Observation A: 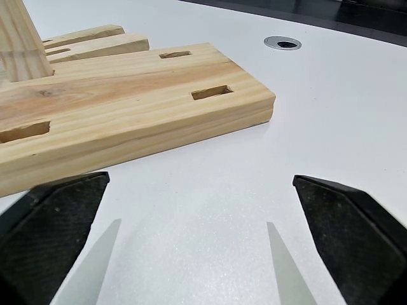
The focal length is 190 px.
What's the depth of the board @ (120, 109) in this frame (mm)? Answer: 152
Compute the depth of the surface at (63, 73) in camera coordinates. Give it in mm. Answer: 187
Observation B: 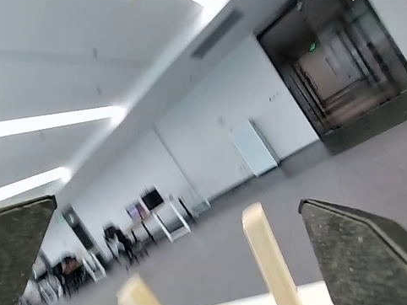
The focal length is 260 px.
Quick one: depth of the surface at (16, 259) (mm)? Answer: 66
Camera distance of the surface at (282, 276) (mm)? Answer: 188
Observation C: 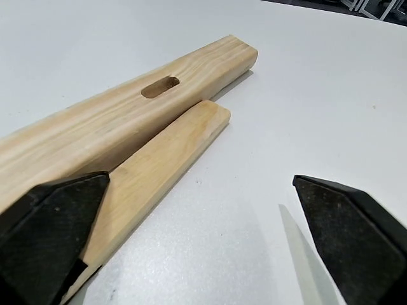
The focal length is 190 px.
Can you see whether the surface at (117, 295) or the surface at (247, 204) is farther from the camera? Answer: surface at (247, 204)
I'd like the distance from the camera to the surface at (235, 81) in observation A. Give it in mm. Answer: 184
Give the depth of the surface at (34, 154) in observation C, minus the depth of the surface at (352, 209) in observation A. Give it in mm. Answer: 29
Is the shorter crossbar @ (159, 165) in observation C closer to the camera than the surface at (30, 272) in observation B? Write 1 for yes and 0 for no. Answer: 0
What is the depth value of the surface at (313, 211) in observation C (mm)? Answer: 83
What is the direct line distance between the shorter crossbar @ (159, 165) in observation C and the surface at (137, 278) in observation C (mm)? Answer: 55
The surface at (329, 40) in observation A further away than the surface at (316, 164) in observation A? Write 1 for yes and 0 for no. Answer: 1
